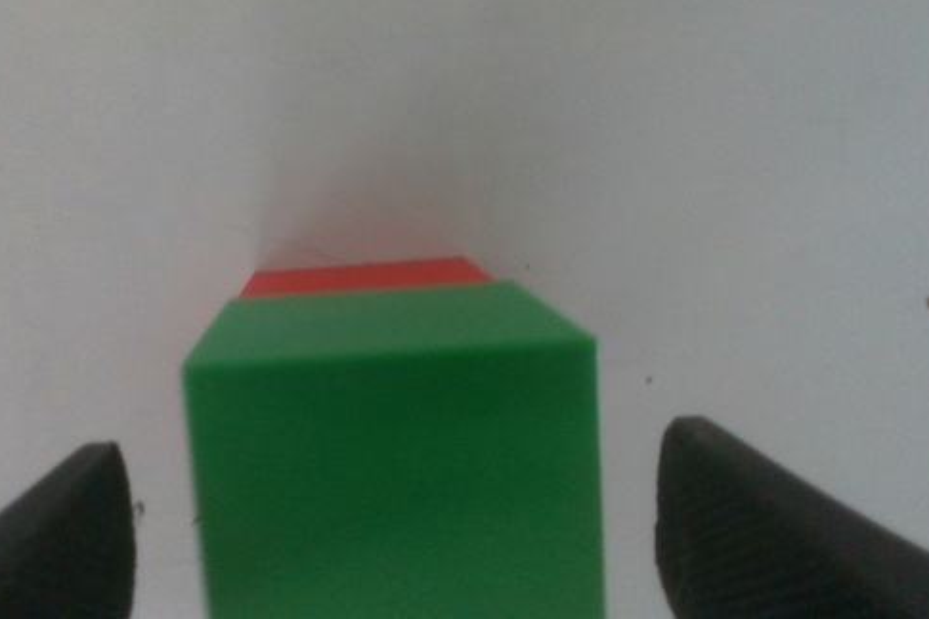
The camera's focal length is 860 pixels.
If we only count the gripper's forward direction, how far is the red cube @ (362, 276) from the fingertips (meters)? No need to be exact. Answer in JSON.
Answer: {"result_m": 0.07}
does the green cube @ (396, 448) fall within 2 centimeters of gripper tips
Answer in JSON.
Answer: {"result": true}
